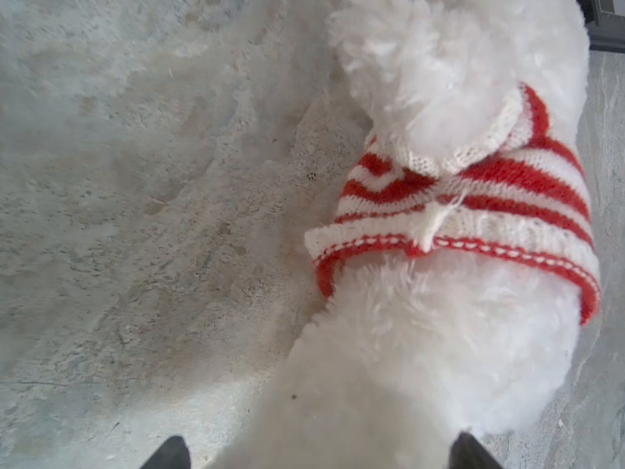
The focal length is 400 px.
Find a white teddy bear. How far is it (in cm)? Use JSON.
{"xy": [453, 256], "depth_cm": 12.7}
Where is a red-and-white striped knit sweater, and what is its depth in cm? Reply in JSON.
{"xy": [509, 209], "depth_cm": 12.6}
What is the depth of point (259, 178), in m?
0.210
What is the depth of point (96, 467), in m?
0.163
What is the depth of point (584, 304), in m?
0.136
